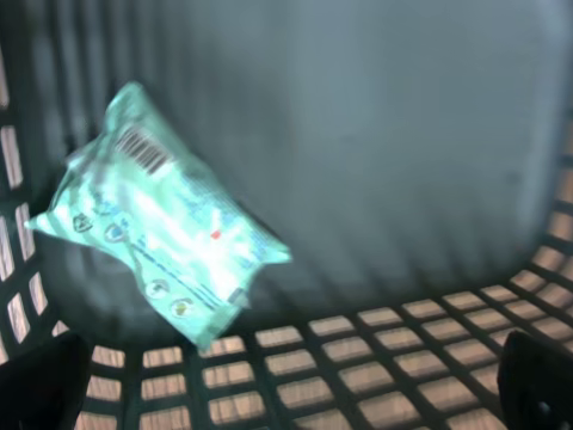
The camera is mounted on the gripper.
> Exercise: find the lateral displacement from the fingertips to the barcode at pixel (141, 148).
Around 7.3 centimeters to the left.
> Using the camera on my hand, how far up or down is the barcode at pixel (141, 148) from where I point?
It's 1.7 centimeters up.
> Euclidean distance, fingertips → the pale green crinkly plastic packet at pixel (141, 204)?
Around 13.0 centimeters, I'd say.
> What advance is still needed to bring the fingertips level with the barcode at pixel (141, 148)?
11.9 centimeters forward.
